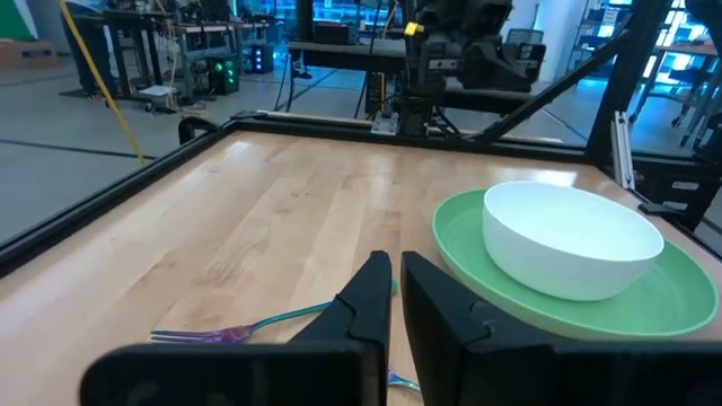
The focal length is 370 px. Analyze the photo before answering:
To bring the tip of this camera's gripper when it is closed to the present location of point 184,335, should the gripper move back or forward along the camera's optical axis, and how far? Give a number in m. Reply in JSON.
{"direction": "forward", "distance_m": 0.169}

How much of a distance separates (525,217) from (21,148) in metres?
3.662

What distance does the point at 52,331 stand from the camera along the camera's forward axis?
0.274 meters

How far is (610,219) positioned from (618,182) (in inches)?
12.94

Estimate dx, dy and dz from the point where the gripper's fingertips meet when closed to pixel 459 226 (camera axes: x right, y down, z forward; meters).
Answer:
(0.100, 0.003, 0.311)

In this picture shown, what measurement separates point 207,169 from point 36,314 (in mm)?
320

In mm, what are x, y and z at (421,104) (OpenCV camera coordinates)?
(113, -201, 716)

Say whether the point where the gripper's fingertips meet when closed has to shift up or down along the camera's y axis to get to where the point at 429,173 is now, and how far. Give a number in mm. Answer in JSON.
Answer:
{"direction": "up", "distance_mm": 76}

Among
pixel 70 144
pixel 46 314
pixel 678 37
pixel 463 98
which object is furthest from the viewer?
pixel 678 37

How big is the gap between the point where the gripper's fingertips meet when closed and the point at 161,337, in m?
0.247

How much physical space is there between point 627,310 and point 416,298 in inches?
13.08

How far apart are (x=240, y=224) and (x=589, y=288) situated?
0.363m

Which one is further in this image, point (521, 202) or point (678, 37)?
point (678, 37)

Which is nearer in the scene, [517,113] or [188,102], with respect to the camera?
[517,113]

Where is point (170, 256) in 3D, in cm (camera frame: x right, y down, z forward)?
(-19.5, 5.1, 36.8)

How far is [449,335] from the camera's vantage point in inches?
2.54

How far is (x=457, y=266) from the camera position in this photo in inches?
12.50

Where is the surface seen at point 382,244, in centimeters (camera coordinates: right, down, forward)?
(2.2, 4.3, 41.6)

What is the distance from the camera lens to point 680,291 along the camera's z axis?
32.5 centimetres

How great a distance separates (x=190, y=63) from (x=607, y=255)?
487.3 cm

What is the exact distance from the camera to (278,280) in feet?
1.136

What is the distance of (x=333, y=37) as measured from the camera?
1125mm

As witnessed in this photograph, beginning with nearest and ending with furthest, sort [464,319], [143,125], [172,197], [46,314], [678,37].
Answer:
1. [464,319]
2. [46,314]
3. [172,197]
4. [143,125]
5. [678,37]

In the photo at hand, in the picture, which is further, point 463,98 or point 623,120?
point 463,98

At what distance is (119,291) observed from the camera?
318 millimetres

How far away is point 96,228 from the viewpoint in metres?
0.406

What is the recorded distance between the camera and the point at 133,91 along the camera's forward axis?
168.22 inches
